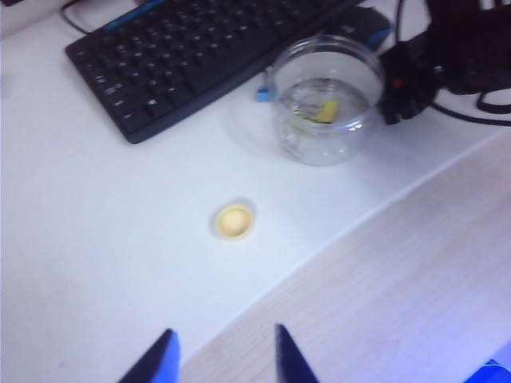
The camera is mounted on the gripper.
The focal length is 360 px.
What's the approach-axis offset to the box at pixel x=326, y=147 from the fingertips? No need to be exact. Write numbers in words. two hundred thirty-nine millimetres
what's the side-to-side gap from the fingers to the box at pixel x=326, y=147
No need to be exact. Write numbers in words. right by sixty-five millimetres
